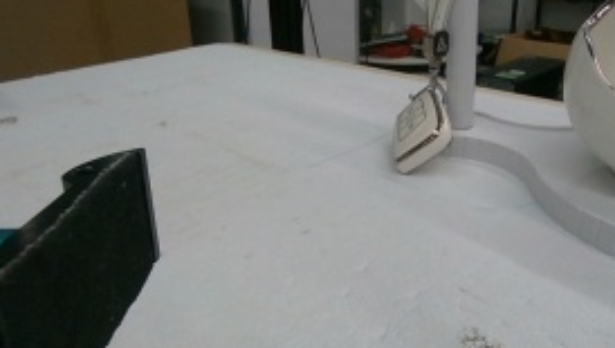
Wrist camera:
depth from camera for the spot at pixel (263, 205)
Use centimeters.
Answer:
The z-distance from the camera to the spot at pixel (263, 205) is 28.2cm.
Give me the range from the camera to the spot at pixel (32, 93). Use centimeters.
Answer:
The spot at pixel (32, 93) sits 55.4cm from the camera.
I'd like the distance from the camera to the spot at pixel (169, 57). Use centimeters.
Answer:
The z-distance from the camera to the spot at pixel (169, 57) is 68.8cm.
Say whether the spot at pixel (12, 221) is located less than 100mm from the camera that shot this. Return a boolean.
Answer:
false
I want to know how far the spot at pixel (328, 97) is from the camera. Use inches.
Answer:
The range from the camera to the spot at pixel (328, 97) is 18.5in.
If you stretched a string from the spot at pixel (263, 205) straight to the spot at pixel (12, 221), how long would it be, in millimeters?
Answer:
The Euclidean distance from the spot at pixel (263, 205) to the spot at pixel (12, 221) measures 142mm.
